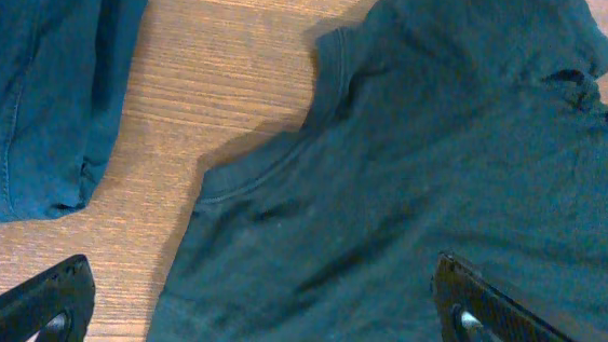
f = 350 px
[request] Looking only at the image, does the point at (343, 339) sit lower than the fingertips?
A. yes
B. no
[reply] A
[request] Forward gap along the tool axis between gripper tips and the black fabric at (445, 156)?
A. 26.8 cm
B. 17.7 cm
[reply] B
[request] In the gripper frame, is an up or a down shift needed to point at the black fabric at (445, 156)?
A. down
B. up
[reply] A
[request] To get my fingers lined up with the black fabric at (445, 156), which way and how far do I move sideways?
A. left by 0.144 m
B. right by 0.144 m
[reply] B
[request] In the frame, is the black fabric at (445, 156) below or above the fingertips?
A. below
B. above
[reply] B
